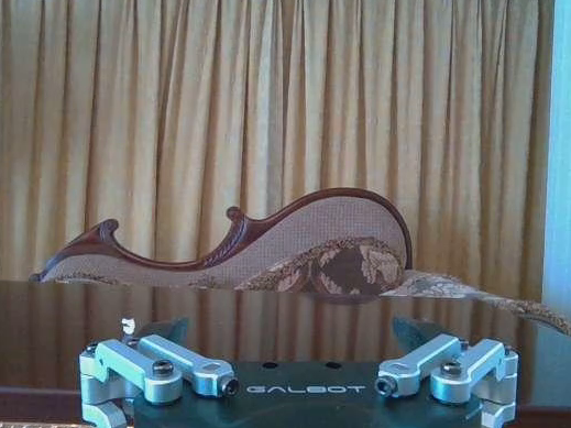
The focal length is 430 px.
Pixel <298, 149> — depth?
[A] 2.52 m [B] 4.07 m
[A] 2.52 m

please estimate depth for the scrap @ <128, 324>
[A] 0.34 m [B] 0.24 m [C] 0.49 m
[C] 0.49 m

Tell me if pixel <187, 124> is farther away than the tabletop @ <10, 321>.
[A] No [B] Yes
[B] Yes

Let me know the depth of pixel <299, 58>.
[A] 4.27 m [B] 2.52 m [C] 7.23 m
[B] 2.52 m

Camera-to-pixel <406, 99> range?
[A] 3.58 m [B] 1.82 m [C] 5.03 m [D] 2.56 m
[D] 2.56 m

